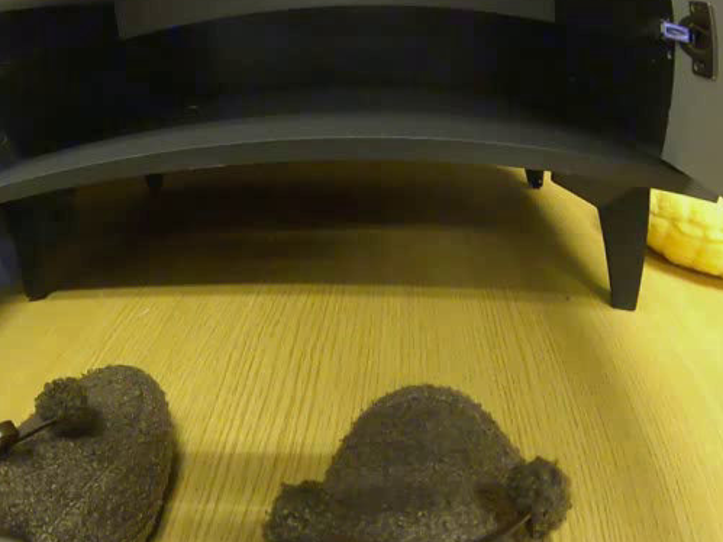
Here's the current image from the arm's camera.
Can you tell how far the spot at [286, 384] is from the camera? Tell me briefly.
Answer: Roughly 236 mm from the viewpoint.
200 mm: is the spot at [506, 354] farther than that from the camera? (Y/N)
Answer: Y
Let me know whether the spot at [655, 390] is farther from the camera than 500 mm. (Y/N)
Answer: N
